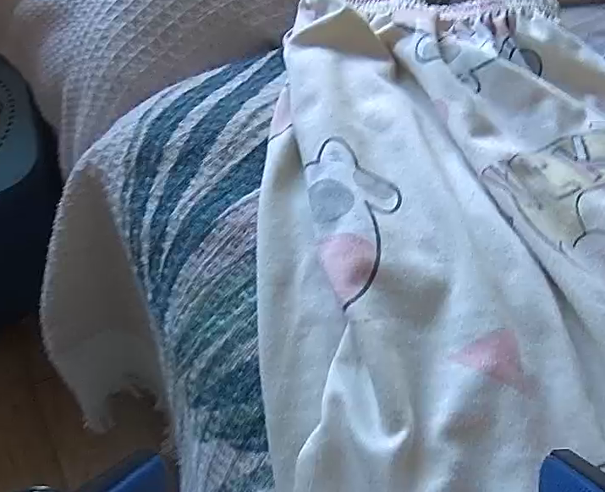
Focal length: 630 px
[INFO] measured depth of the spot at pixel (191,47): 34.7 centimeters
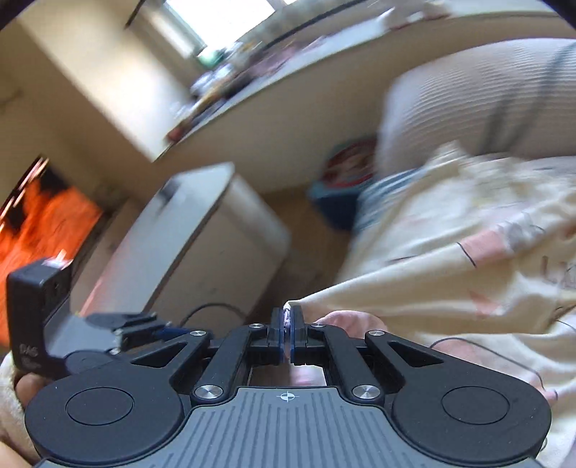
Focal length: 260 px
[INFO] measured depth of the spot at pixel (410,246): 23.9 centimeters
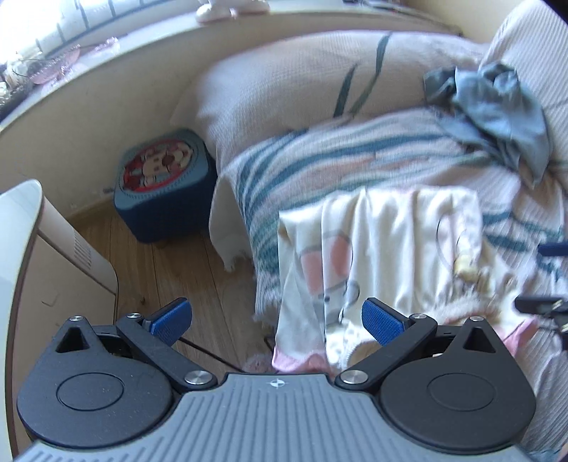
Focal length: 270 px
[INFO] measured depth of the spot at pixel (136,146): 68.0 centimeters
